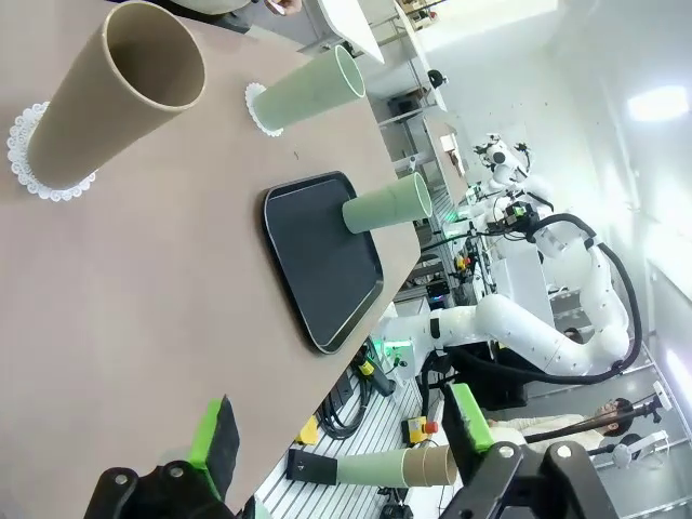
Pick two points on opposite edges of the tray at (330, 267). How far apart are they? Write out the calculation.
Actual size ≈ 25.8 cm
Edges: (298, 182), (353, 329)
Apparent size = √((353 - 298)² + (329 - 182)²) = 157 px
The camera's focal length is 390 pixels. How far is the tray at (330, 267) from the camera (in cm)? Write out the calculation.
Distance from the camera = focal length · actual size / apparent size = 390 · 25.8 / 157 = 64.1 cm
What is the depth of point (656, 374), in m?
3.010
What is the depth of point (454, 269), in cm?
243.3
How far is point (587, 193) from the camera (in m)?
4.180
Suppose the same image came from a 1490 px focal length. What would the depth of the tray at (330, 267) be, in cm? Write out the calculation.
Distance from the camera = focal length · actual size / apparent size = 1490 · 25.8 / 157 = 244.9 cm
